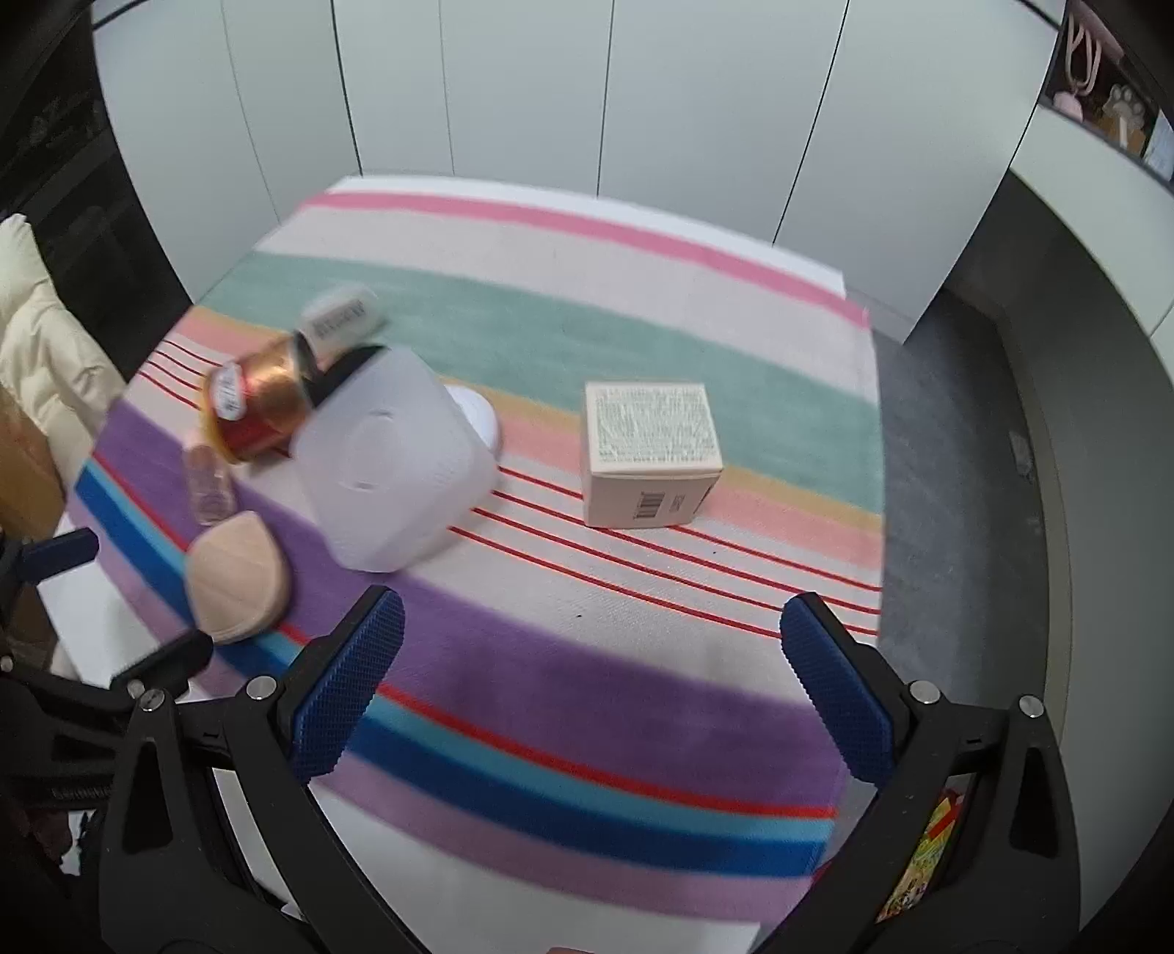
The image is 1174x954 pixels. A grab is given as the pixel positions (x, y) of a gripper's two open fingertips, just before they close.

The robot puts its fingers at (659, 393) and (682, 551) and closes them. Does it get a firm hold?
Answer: Yes

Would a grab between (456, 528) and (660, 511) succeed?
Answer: No

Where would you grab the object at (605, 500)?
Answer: [[561, 447], [721, 487]]

